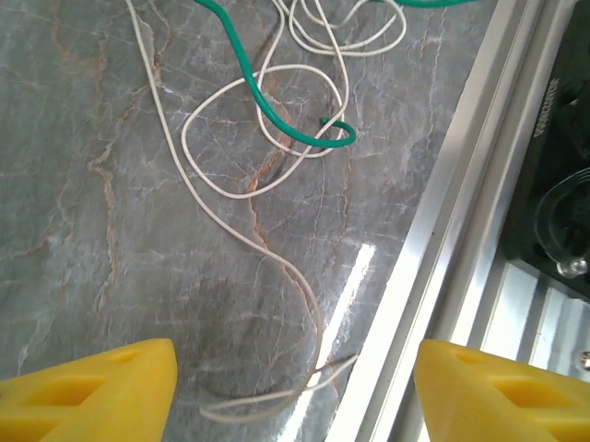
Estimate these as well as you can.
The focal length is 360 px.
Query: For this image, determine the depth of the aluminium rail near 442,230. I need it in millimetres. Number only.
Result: 187
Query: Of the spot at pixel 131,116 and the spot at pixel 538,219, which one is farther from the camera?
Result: spot at pixel 538,219
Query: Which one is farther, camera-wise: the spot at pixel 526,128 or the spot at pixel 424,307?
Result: spot at pixel 526,128
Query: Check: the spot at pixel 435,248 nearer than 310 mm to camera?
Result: Yep
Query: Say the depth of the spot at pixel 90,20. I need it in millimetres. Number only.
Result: 162
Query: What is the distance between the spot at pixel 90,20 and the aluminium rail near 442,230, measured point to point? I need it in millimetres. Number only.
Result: 196
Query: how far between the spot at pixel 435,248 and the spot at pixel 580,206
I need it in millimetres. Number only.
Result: 80
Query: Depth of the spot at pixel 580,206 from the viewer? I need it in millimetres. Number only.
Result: 186
